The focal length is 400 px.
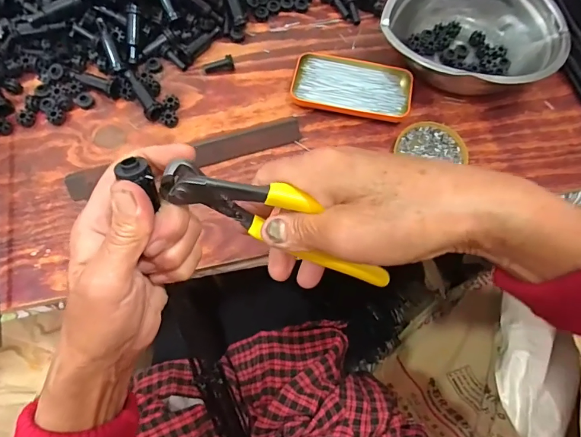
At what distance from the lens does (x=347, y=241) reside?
0.639 feet

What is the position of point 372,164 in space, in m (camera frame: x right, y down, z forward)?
(0.040, -0.026, 0.195)

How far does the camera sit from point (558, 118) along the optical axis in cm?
51.1

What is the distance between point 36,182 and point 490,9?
60.3 centimetres

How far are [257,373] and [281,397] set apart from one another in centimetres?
5.0

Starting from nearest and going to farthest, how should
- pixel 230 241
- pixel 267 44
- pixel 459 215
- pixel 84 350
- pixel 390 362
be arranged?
1. pixel 459 215
2. pixel 84 350
3. pixel 230 241
4. pixel 267 44
5. pixel 390 362

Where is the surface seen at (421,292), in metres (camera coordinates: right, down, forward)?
(0.365, 0.205, 1.119)

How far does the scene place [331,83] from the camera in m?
0.509

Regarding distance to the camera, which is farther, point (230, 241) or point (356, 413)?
point (356, 413)

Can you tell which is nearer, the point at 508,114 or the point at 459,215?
the point at 459,215

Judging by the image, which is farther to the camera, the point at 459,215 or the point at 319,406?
the point at 319,406

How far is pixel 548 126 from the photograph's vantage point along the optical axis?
0.510 m

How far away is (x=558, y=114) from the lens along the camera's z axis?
512 millimetres

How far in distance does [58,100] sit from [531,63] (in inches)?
23.15

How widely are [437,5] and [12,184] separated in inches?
22.26

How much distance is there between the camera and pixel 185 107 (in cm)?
49.6

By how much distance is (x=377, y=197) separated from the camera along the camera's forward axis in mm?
189

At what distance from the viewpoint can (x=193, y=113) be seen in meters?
0.494

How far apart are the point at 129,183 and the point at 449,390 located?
0.969m

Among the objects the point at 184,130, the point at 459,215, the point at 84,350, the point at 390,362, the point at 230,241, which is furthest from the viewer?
the point at 390,362

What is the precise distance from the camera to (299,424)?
485 millimetres

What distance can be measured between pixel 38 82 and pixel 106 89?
0.326ft

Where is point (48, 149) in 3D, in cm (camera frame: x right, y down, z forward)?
(-28.5, -8.2, 47.5)
